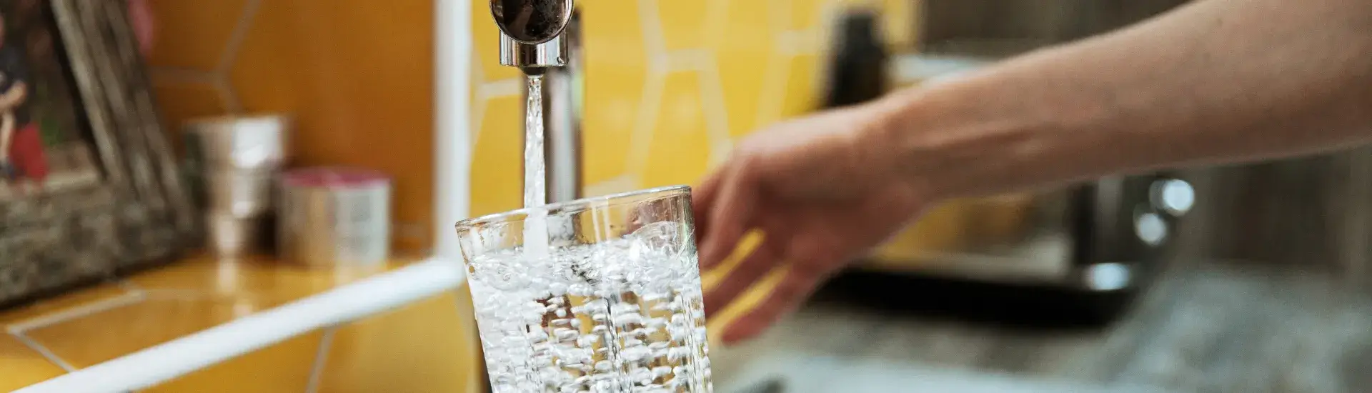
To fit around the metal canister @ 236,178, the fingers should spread 2.4 inches.
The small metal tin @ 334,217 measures 2.9 inches across.
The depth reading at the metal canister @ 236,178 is 41.2 inches.
